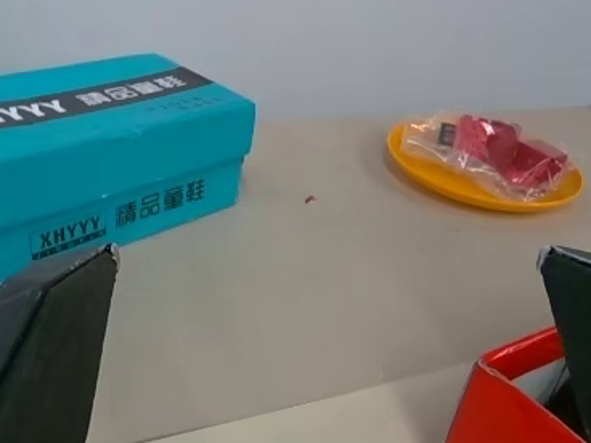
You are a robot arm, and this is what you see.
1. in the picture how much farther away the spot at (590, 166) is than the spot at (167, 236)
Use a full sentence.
The distance from the camera to the spot at (590, 166) exceeds that to the spot at (167, 236) by 208 millimeters.
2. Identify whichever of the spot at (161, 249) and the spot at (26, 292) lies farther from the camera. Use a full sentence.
In terms of distance to the camera, between the spot at (161, 249) and the spot at (26, 292) the larger belongs to the spot at (161, 249).
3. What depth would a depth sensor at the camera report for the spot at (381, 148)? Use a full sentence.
In camera coordinates, the spot at (381, 148) has a depth of 650 millimeters.
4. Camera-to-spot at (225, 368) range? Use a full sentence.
In camera coordinates, the spot at (225, 368) has a depth of 354 millimeters.
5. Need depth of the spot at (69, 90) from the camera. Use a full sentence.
Looking through the camera, the spot at (69, 90) is about 451 millimeters away.
